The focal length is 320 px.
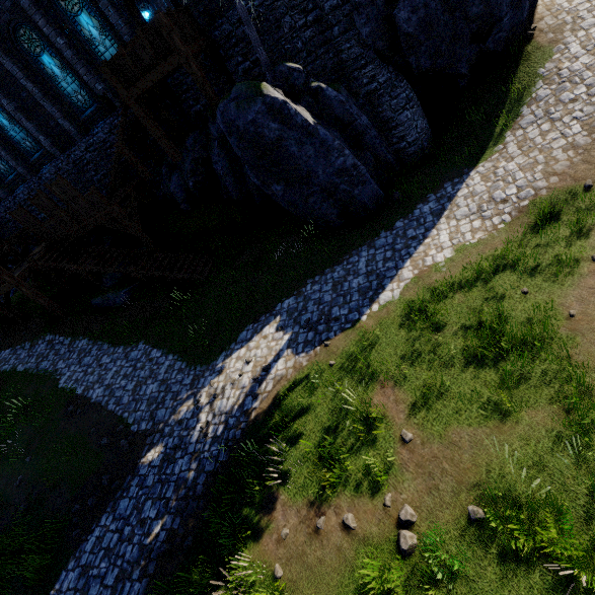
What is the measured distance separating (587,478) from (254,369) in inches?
324

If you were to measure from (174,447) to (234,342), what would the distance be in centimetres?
392

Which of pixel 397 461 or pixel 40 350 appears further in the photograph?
pixel 40 350

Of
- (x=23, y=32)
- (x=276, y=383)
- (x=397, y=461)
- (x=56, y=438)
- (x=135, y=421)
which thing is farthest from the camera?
(x=23, y=32)

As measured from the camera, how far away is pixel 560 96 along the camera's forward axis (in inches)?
406

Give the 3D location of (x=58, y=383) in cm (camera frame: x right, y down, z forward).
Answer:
(-1079, 388, 1487)

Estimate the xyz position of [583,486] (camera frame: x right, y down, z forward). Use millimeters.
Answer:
(4553, 2995, 5127)

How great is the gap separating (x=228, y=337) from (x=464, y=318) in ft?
27.3

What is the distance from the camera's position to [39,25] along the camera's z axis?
1382 cm

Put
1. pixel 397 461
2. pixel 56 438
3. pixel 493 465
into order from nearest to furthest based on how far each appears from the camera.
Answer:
pixel 493 465, pixel 397 461, pixel 56 438

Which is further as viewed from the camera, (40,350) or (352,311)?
(40,350)

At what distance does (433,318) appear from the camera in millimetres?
8547

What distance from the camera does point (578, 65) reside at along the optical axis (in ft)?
34.0

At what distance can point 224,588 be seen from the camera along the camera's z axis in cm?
685

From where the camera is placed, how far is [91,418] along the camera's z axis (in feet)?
42.0

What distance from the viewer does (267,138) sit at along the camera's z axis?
37.3 ft

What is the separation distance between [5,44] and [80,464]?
1864 centimetres

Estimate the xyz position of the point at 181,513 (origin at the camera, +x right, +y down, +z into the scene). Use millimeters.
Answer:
(-2998, 5613, 8559)

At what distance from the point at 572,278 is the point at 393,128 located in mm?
9381

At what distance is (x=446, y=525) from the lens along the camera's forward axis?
5.68m

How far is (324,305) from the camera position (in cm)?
1107

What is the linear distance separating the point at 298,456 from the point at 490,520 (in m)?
4.10

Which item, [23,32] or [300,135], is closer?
[300,135]
